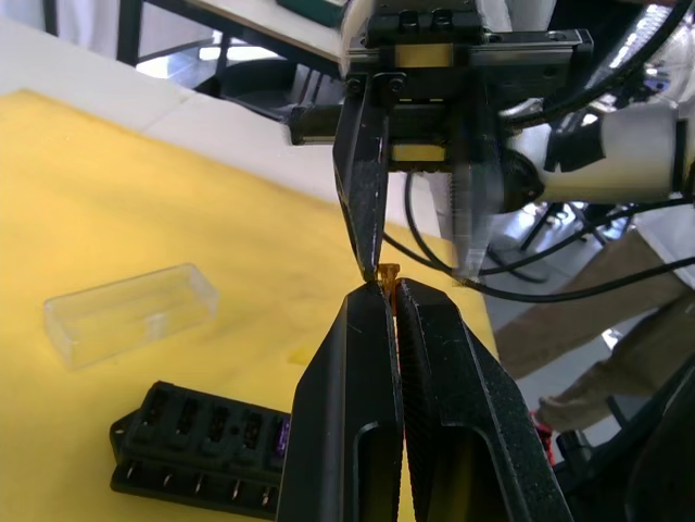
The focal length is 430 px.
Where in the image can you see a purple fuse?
(282, 435)

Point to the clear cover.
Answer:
[130,312]

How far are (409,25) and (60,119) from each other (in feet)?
1.416

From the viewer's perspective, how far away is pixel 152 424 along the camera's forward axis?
198 millimetres

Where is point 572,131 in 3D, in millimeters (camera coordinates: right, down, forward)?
(158, -90, 299)

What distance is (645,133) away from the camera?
0.274 metres

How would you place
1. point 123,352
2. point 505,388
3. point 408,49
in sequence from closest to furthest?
point 505,388 < point 408,49 < point 123,352

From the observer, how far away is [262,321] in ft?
1.005

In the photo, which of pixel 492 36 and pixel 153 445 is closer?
pixel 492 36

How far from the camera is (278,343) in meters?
0.296

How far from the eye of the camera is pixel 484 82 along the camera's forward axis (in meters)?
0.148

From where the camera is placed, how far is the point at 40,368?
0.224 meters

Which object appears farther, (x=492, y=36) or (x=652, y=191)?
(x=652, y=191)

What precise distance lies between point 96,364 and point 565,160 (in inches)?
12.84

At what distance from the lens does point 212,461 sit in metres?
0.192

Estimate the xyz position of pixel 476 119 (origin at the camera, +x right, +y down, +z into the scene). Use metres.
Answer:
(0.041, -0.045, 0.136)

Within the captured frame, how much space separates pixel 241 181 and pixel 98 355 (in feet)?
0.849

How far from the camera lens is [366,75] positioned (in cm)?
15.1
